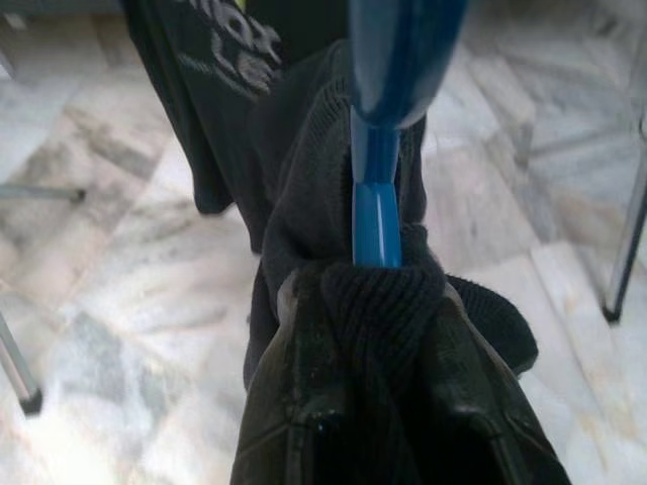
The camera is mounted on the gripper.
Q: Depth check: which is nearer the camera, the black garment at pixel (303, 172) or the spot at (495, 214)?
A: the black garment at pixel (303, 172)
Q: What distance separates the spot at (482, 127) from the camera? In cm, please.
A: around 109cm
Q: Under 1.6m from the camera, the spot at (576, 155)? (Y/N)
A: Y
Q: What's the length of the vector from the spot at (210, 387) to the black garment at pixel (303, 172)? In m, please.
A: around 0.70m
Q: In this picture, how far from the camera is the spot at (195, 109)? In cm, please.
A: around 42cm
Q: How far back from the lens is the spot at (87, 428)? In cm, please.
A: around 68cm
